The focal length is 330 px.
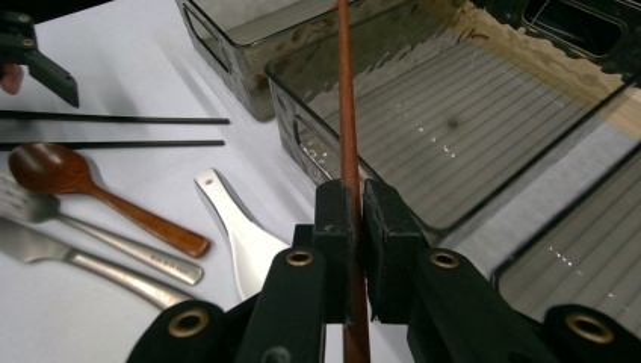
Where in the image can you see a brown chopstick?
(346, 97)

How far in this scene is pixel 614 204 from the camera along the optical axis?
23.1 cm

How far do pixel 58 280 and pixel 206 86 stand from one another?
200 mm

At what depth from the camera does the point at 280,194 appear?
249mm

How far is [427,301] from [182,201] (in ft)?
0.739

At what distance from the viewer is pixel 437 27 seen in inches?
11.95

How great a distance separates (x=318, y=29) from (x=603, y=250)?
249 mm

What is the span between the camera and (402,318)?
0.075 m

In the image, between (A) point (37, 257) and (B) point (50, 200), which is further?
(B) point (50, 200)

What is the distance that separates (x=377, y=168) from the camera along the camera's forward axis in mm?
258

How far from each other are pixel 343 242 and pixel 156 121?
280 mm

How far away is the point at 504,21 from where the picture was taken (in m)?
0.322

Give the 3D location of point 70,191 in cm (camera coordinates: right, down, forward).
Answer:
(-18.6, 0.7, 24.3)

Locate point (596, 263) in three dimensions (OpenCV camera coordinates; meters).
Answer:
(0.176, 0.053, 0.208)

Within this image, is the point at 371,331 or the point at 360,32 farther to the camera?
the point at 360,32

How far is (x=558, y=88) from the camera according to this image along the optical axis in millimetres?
301

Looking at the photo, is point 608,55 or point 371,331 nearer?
point 371,331

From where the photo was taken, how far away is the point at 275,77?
206mm
